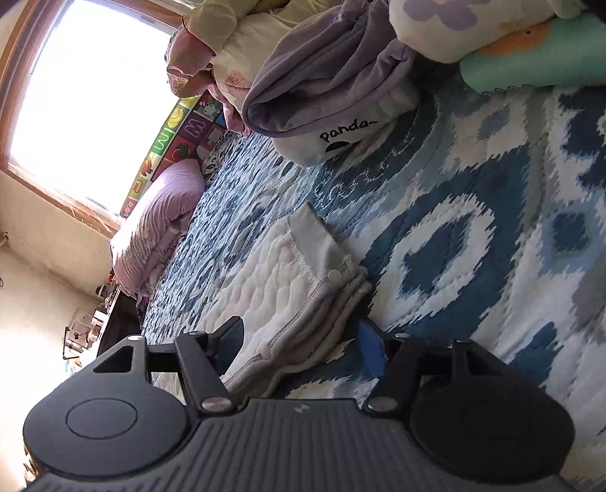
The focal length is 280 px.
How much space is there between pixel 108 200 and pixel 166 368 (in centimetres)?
209.3

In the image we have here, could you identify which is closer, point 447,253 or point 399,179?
point 447,253

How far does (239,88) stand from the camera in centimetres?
64.3

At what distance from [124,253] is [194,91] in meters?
0.841

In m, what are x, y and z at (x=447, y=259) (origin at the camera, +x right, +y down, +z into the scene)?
(0.070, 0.001, 0.121)

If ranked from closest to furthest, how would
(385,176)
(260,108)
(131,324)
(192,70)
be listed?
(385,176), (260,108), (192,70), (131,324)

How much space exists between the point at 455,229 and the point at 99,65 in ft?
6.708

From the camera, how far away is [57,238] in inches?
63.35

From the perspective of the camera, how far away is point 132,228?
1160mm

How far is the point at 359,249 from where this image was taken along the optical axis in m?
0.181

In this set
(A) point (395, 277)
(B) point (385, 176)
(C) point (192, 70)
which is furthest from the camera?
(C) point (192, 70)

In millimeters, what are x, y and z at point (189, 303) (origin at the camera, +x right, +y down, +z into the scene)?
(-196, 84, 473)

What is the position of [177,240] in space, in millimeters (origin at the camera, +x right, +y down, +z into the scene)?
(-554, -72, 1197)

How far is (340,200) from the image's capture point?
22.9 centimetres

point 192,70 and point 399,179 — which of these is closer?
point 399,179

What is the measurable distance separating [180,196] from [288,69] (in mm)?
1080

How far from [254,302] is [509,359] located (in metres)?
0.173

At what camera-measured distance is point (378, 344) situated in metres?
0.095

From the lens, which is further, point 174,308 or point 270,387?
point 174,308

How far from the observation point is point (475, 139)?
0.438 feet

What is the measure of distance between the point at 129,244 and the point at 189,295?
0.888 meters

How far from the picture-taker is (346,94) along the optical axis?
0.186 m

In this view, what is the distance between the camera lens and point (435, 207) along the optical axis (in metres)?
0.141
